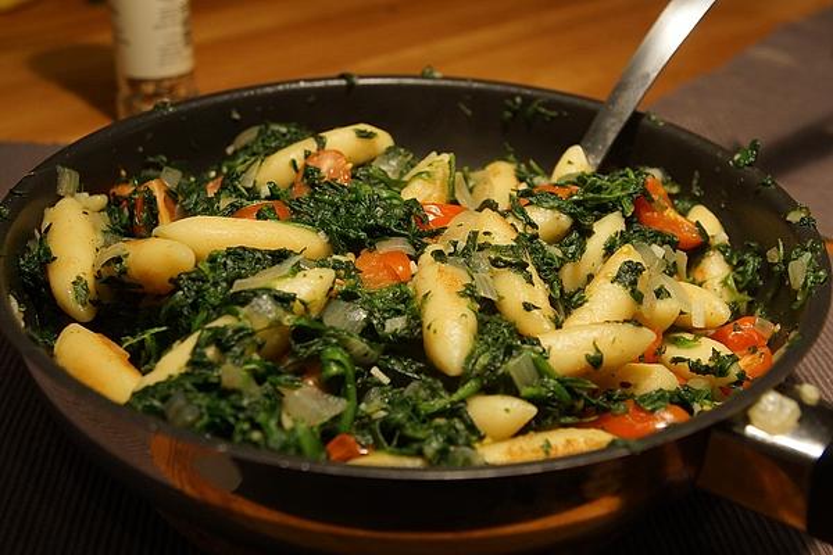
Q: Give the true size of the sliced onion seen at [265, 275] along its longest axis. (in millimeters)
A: 23mm
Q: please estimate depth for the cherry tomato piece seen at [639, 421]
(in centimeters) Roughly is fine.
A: 45cm
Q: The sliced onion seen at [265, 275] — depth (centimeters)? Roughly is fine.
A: 48cm
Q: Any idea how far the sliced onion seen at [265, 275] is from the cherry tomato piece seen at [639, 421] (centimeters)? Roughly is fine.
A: 12cm
